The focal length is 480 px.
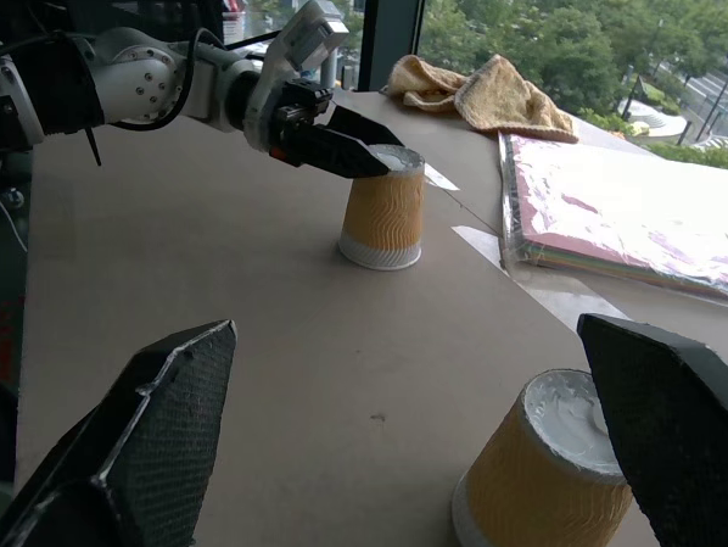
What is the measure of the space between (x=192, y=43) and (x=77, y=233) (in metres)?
0.171

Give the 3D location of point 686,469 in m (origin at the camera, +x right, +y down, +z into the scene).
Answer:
(0.046, 0.028, 0.067)

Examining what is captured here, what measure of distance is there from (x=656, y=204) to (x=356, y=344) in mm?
369

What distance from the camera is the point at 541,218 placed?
0.437m

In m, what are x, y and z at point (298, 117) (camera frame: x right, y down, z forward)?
(-0.048, -0.114, 0.353)

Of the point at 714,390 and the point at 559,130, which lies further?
the point at 559,130

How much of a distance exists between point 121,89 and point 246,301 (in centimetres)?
17.2

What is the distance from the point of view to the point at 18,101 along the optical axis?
1.004ft

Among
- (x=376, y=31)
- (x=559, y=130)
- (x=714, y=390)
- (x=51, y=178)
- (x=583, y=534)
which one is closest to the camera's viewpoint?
(x=714, y=390)

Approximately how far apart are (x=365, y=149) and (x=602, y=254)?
222mm

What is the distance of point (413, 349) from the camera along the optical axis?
0.330 metres

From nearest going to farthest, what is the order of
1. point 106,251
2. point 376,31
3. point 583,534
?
point 583,534
point 106,251
point 376,31

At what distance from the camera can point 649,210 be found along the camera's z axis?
47.9cm

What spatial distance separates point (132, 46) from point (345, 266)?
0.217m

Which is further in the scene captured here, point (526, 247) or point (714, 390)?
point (526, 247)

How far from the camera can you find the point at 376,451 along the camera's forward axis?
0.874 feet

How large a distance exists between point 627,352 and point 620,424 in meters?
0.013

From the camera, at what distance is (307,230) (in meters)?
0.414

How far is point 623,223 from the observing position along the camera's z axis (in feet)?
1.483

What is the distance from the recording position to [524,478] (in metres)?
0.186

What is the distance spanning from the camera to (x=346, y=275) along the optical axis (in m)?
0.376

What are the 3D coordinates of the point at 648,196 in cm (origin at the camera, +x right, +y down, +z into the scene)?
(29.9, -8.1, 50.5)
